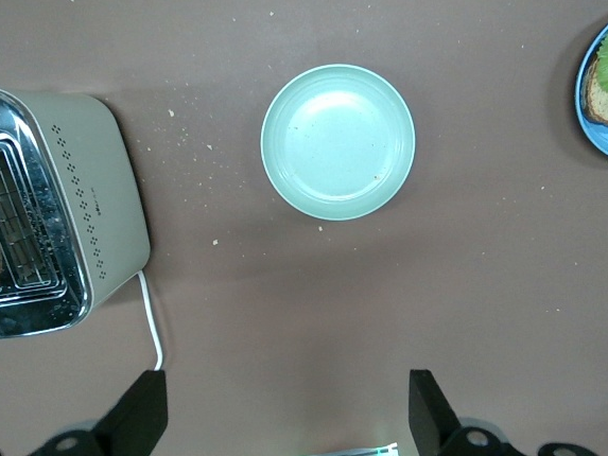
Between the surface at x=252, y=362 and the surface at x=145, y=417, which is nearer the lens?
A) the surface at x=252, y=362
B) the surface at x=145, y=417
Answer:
B)
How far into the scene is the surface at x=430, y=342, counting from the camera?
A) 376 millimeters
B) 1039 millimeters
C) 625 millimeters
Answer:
C)
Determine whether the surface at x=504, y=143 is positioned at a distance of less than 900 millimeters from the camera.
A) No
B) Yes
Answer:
B)
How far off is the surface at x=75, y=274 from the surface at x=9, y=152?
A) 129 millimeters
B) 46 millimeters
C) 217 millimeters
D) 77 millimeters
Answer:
A)
